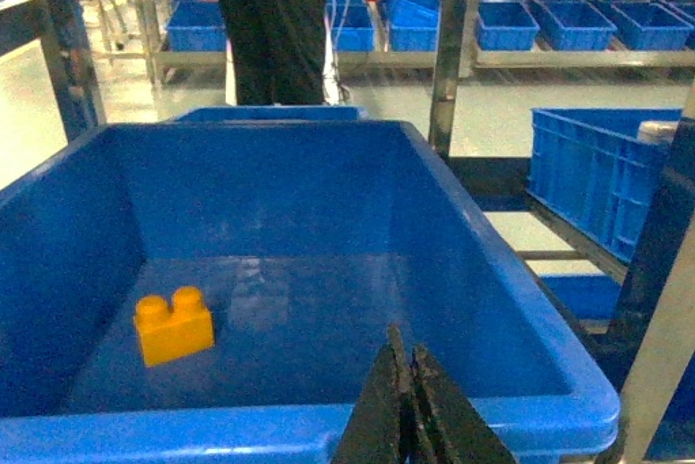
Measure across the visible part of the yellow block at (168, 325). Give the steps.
Actual size ≈ 6.2 cm
Edge pixels: (138, 334), (209, 315)
Apparent size = √((209 − 138)² + (334 − 315)²) = 73 px
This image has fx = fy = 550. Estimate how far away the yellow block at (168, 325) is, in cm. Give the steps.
Distance = focal length × actual size ÷ apparent size = 550 × 6.2 ÷ 73 = 46.7 cm
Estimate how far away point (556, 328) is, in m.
0.256
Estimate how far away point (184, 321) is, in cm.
49.4
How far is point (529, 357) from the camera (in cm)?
26.3
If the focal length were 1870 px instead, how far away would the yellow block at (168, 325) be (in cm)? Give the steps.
Distance = focal length × actual size ÷ apparent size = 1870 × 6.2 ÷ 73 = 158.8 cm
